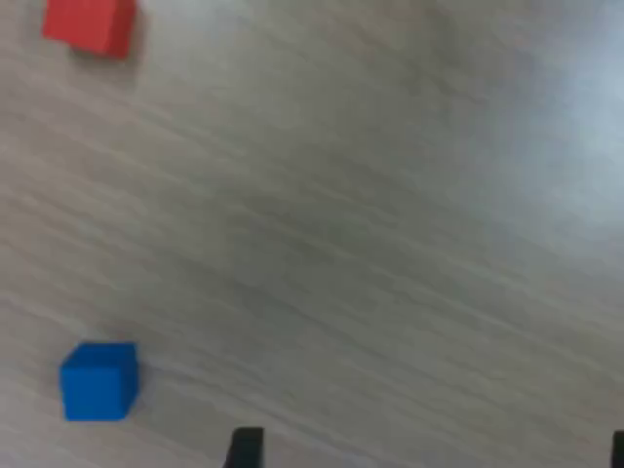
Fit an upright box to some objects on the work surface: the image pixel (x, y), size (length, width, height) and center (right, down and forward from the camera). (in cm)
blue cube: [99, 381], [2.7, 2.7, 2.6], [-9.3, 6.4, 26.7] cm

